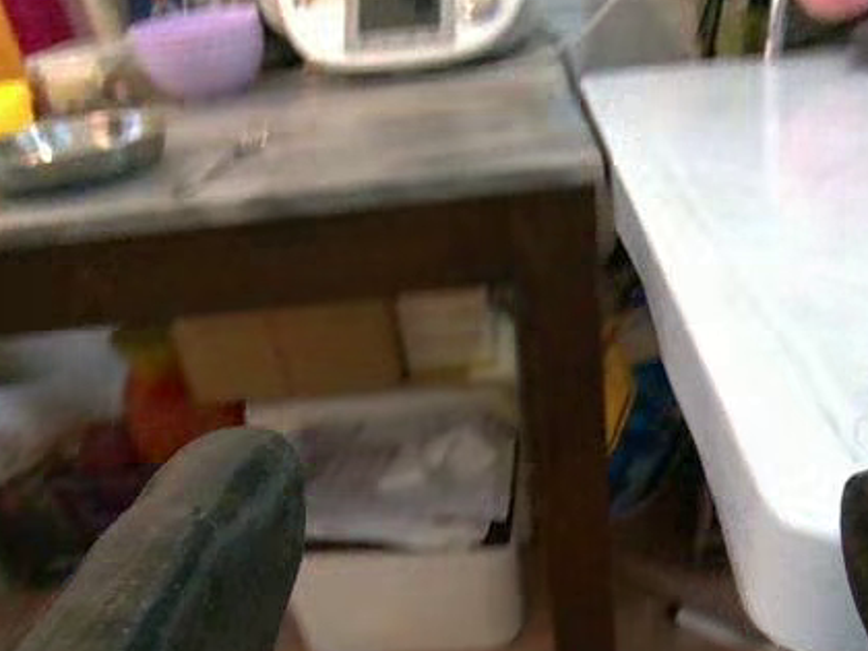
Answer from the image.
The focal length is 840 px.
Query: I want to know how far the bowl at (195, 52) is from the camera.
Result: Approx. 85.4 centimeters
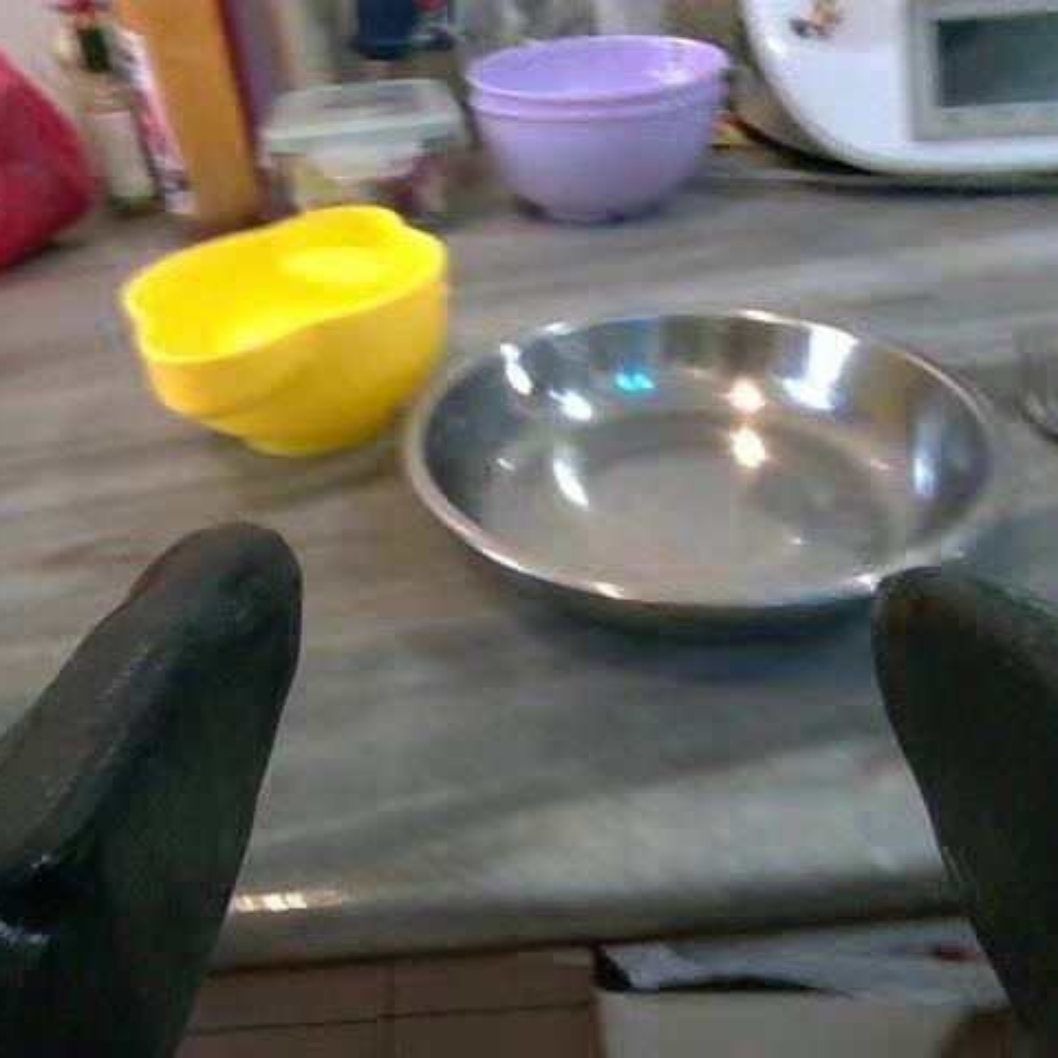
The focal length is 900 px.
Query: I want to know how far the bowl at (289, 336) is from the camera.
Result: Approx. 25.5 centimeters
